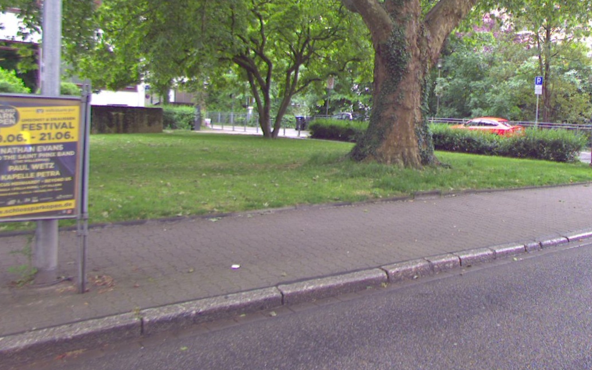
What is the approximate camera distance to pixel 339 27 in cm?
2507

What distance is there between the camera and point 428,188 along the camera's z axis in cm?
991

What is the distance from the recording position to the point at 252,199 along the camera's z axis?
867 cm

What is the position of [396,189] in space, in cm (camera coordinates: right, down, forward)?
(175, 8, 974)

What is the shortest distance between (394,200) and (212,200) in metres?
2.96

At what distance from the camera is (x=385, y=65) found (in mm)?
11932

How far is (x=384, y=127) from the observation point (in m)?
12.0

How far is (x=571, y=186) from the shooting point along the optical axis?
11826mm

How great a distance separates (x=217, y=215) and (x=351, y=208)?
207cm

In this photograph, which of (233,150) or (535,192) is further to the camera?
(233,150)

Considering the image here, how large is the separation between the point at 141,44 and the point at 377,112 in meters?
13.3

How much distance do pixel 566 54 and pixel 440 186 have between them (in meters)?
25.1

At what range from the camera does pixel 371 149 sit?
39.4 feet

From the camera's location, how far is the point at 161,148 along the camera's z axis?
1705 centimetres

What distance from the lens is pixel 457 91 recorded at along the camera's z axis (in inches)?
1398

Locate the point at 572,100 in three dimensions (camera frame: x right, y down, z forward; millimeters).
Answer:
(17246, -5000, 32975)

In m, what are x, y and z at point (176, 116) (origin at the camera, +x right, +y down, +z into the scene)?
(-7.03, -3.98, 35.18)

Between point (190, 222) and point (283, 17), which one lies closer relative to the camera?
point (190, 222)

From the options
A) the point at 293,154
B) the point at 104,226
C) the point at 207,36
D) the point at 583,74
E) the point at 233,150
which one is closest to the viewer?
the point at 104,226

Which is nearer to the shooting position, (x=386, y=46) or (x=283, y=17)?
(x=386, y=46)

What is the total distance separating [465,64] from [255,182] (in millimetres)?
26815

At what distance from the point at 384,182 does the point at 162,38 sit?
9.23 meters

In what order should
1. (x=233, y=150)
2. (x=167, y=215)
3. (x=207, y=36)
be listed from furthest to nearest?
1. (x=207, y=36)
2. (x=233, y=150)
3. (x=167, y=215)
